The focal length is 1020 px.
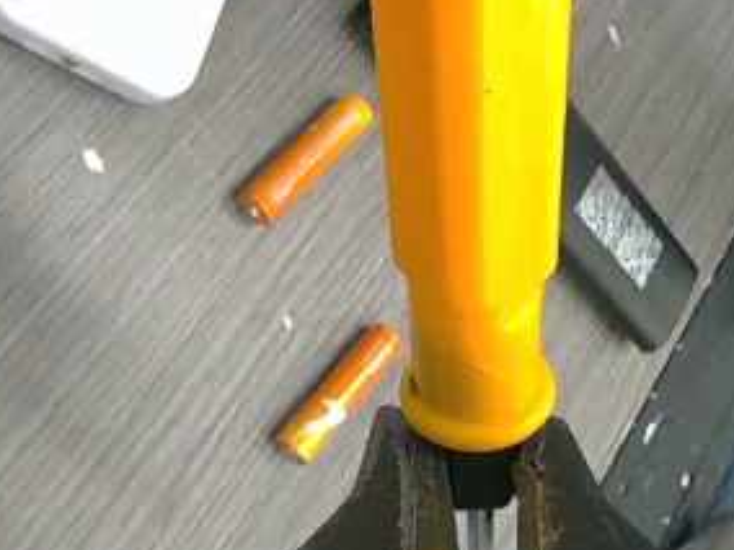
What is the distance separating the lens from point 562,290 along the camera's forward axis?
32.6 centimetres

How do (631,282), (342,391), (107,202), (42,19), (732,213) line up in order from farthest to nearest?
(732,213) > (631,282) > (342,391) > (107,202) > (42,19)

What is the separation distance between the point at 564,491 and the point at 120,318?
15.7 cm

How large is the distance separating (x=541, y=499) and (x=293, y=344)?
16.9 centimetres

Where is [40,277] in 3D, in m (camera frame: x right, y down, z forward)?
(-0.070, 0.001, 0.231)

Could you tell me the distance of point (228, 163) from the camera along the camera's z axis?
0.258m

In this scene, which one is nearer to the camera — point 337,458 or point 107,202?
point 107,202

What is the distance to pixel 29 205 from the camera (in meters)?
0.230

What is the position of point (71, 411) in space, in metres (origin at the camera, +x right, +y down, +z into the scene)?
(-0.064, 0.030, 0.234)

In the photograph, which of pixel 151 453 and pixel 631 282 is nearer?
pixel 151 453

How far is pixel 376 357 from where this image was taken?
10.69 inches

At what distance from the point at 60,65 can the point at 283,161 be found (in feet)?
0.182

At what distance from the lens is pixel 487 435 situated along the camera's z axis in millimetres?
117

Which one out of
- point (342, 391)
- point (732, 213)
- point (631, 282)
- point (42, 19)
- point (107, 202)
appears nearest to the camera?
point (42, 19)

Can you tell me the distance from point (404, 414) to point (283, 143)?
5.72 inches

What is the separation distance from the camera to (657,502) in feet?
1.153

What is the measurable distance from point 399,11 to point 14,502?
173 millimetres

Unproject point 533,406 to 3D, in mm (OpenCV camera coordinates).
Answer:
(20, 16, 118)

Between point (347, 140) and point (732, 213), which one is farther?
point (732, 213)

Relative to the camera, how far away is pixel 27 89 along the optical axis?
230 mm

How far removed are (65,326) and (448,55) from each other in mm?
165

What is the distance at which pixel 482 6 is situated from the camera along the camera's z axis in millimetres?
86

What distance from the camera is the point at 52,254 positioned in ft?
0.762
